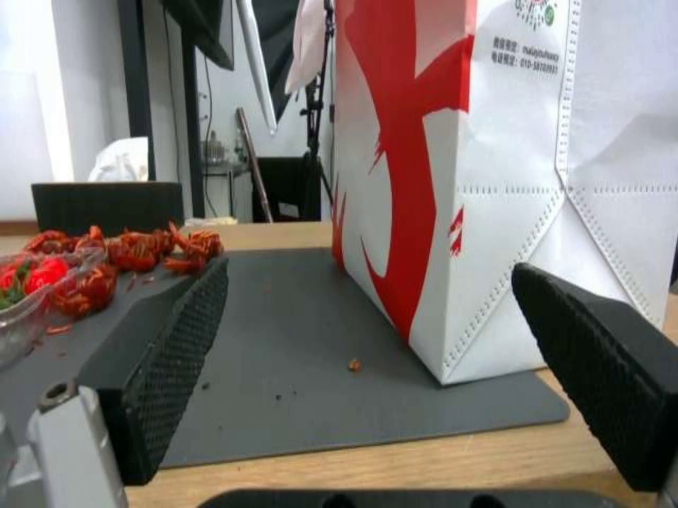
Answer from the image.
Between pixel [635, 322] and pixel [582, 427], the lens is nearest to pixel [635, 322].
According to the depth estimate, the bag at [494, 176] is 19.9 cm from the camera.
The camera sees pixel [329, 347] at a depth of 26.6 cm.
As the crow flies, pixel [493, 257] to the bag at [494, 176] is 3.6 cm.
